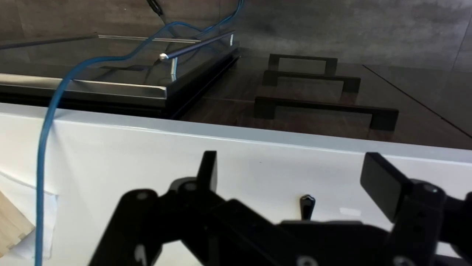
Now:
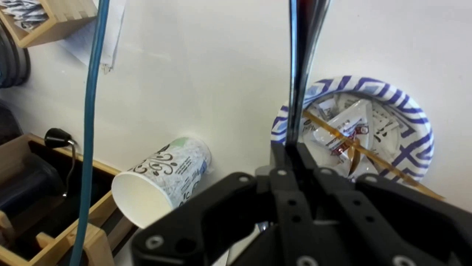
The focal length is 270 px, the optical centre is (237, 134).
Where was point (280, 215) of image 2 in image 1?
on the gripper
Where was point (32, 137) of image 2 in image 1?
out of view
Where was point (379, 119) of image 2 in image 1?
out of view
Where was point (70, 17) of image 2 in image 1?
[12, 245]
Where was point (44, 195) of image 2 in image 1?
out of view
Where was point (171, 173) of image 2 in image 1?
out of view
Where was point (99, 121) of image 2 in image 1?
out of view
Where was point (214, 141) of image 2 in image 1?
out of view
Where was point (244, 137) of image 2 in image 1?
out of view
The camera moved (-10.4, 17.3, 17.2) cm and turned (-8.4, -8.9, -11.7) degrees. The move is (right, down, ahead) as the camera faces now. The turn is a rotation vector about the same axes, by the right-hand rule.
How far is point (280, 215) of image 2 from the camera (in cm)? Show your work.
Same point in image 1: it moves with the camera, so can't triangulate
Depth ≈ 9.0 cm
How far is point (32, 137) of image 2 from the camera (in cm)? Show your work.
Same point in image 1: out of view, so can't triangulate
Depth ≈ 53.9 cm
